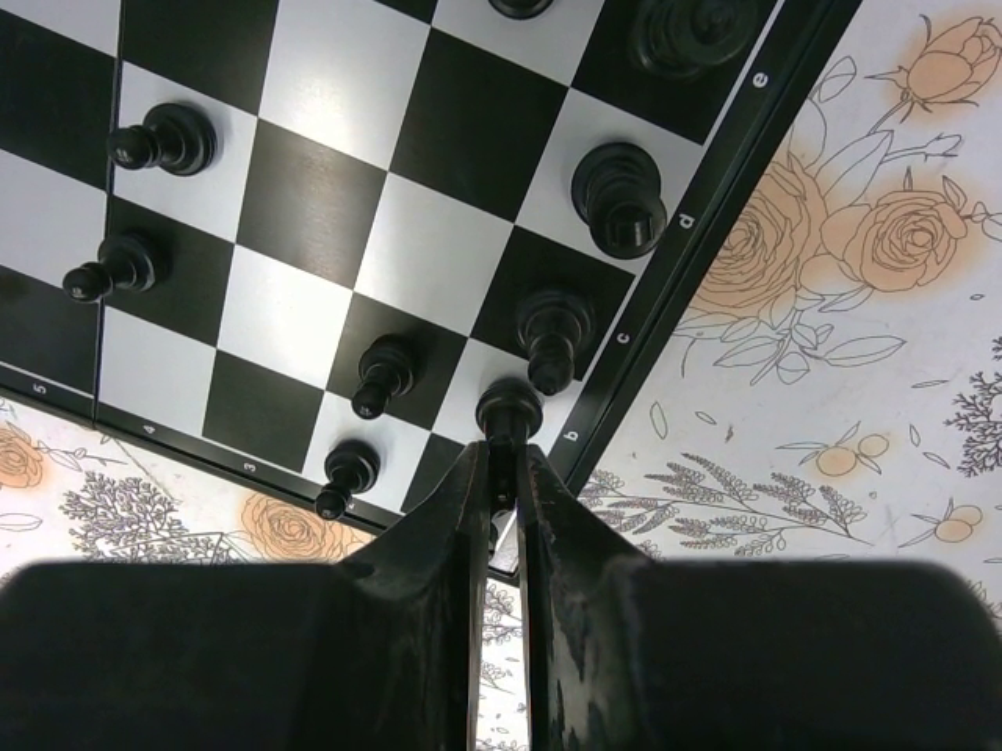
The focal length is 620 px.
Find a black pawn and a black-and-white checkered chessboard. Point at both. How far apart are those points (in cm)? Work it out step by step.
Black pawn: at (176, 136), depth ≈ 13.4 cm
Black-and-white checkered chessboard: at (384, 194), depth ≈ 14.4 cm
Gap in the image plane ≈ 4.5 cm
Depth gap = 14.4 - 13.4 = 1.0 cm
Distance = sqrt(gap in the image plane^2 + depth gap^2) = sqrt(4.5^2 + 1.0^2) = 4.6 cm
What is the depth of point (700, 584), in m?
0.033
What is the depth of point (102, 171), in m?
0.148
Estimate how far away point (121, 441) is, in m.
0.208
